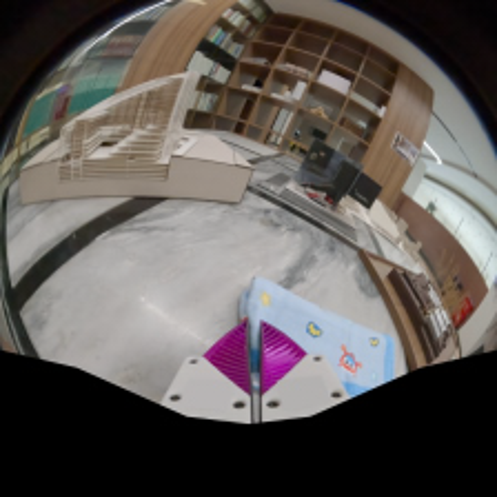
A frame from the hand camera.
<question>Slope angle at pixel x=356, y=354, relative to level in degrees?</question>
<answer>1</answer>
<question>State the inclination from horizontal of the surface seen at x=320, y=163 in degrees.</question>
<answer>87</answer>
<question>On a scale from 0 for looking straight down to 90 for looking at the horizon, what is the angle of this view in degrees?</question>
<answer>54</answer>
